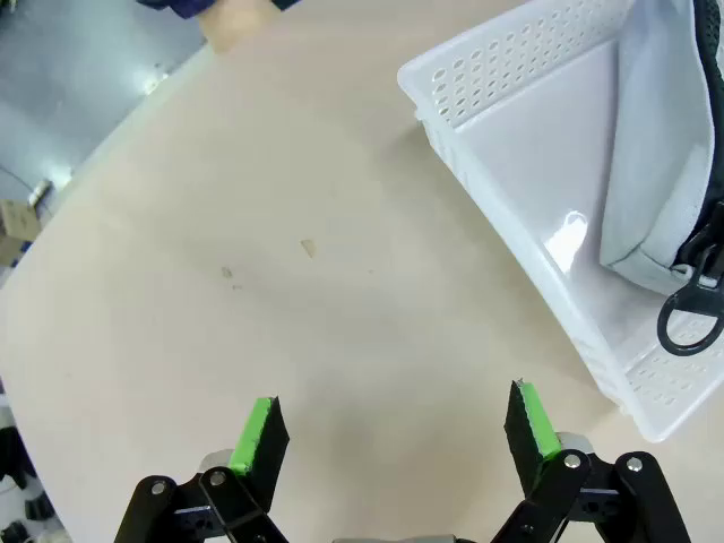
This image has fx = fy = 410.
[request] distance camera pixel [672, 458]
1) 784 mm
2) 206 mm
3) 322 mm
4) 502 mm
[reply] 2) 206 mm
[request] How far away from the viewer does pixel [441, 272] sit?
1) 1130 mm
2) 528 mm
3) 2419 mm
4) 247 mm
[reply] 4) 247 mm
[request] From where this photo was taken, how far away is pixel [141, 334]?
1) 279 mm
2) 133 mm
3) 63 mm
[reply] 1) 279 mm
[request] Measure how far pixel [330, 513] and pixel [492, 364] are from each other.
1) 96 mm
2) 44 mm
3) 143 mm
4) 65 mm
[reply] 3) 143 mm
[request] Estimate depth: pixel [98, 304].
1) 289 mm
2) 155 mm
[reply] 1) 289 mm
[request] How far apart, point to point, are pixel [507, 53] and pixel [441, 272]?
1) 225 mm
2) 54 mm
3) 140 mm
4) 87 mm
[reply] 3) 140 mm
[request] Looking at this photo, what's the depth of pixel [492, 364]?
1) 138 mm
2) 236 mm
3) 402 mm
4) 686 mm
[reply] 2) 236 mm
